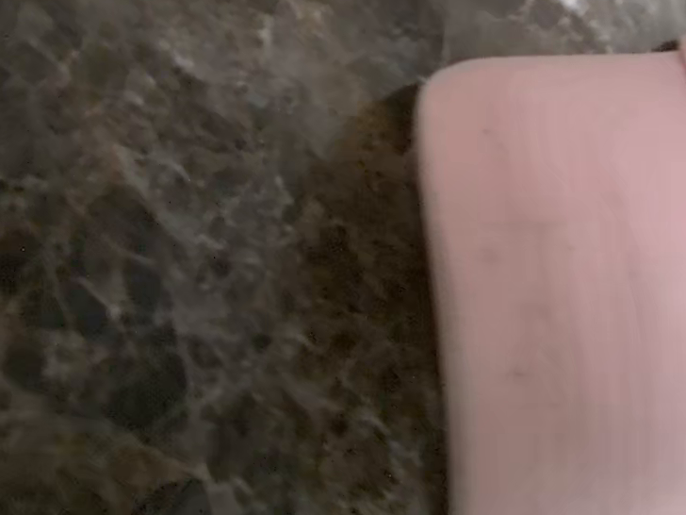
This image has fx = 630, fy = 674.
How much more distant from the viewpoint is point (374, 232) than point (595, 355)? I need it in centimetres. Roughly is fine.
2 cm more distance.
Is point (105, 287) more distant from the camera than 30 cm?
no
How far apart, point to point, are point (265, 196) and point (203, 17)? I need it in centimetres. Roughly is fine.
About 4 cm.
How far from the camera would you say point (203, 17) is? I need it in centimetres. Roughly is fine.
About 13 cm from the camera.
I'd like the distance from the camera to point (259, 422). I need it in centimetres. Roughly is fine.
Close to 13 cm.
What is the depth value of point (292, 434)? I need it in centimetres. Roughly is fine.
Estimated at 14 cm.
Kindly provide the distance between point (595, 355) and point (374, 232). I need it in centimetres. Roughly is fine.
It's about 5 cm.
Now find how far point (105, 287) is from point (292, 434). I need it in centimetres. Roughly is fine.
The distance is about 4 cm.
